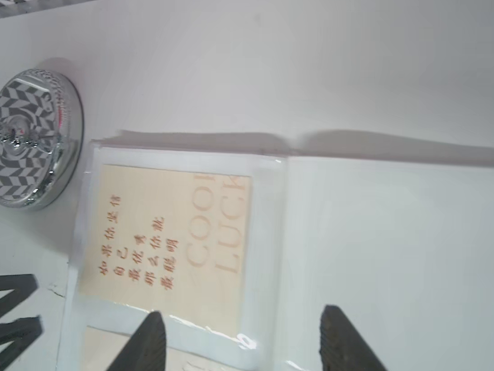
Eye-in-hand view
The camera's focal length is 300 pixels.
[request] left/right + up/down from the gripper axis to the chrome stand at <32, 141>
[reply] 19.6cm to the left, 5.1cm down
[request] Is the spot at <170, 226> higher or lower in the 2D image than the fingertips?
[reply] Higher
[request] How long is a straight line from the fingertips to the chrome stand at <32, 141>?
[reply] Around 30.4cm
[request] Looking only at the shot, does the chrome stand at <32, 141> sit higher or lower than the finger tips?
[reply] Higher
